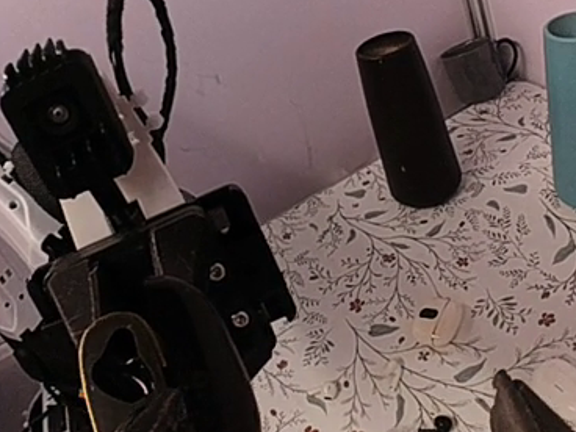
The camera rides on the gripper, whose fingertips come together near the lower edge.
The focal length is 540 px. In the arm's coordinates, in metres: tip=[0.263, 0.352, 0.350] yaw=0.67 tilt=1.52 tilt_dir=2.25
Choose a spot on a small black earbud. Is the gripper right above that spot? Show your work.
Small black earbud: pixel (443, 423)
Going straight down, the gripper lands: below the picture
Offset right in the picture ≈ -0.012 m
Offset up in the picture ≈ 0.186 m
Picture right, in the arm's axes = (cos(yaw), sin(yaw)) = (cos(0.67), sin(0.67)) = (0.784, 0.621)
Picture up, in the arm's axes = (-sin(yaw), cos(yaw)) = (-0.621, 0.784)
Move = offset right * picture right + offset up * picture up = -0.012 * (0.784, 0.621) + 0.186 * (-0.621, 0.784) = (-0.125, 0.138) m
New position = tip + move = (0.263, 0.352) + (-0.125, 0.138) = (0.138, 0.490) m
Length of the move = sqrt((-0.125)^2 + 0.138^2) = 0.186 m
Lined up (within 0.02 m)? 0.186 >= 0.02, so no
